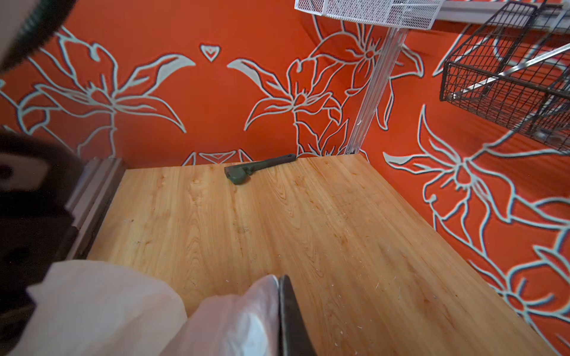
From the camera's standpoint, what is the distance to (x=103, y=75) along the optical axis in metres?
0.43

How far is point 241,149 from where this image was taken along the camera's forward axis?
0.63m

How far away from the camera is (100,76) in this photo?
16.89 inches

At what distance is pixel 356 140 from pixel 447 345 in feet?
1.80

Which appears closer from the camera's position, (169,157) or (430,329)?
(430,329)

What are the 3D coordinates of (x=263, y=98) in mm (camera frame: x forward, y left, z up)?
(566, 43, 200)

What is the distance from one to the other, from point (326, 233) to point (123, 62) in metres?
0.56

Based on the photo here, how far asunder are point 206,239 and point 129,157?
345mm

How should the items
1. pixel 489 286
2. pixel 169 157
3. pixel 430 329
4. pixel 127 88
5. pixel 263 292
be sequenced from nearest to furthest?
pixel 263 292, pixel 430 329, pixel 489 286, pixel 127 88, pixel 169 157

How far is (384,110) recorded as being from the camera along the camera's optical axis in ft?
2.03

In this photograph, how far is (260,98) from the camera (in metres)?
0.56

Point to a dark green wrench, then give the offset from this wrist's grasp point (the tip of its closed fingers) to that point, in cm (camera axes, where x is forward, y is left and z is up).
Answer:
(256,168), offset (47.0, 6.6, 6.5)

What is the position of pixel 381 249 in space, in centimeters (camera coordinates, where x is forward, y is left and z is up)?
(42.0, -21.7, -14.9)

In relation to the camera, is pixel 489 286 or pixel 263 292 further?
pixel 489 286

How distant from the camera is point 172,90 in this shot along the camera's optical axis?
0.49 metres

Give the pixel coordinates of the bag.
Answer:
[234, 317]

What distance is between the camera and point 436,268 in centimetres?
40.3

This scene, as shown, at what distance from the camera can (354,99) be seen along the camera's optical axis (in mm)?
652

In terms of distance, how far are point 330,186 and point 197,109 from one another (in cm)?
41.0
